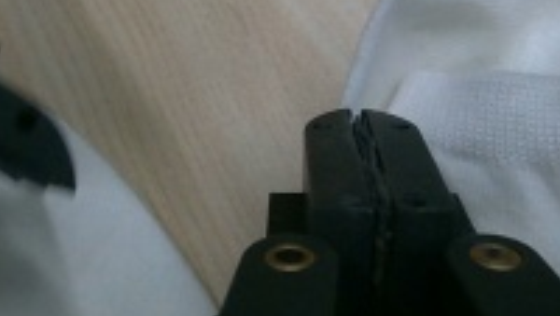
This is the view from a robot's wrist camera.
farther target (pixel 382,174, pixel 205,286): pixel 205,286
camera-to-pixel 7,275 distance: 4.5 inches
camera range to pixel 536,40: 4.0 inches
Euclidean distance pixel 102,180 to pixel 536,40: 3.3 inches
